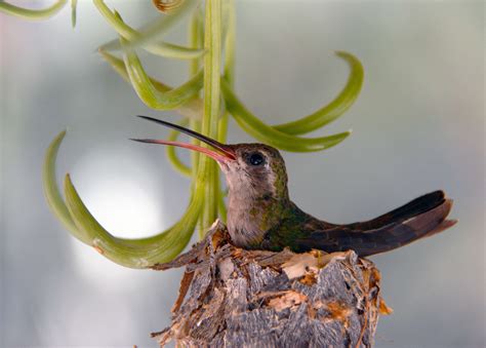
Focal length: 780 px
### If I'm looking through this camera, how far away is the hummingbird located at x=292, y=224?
0.174 m

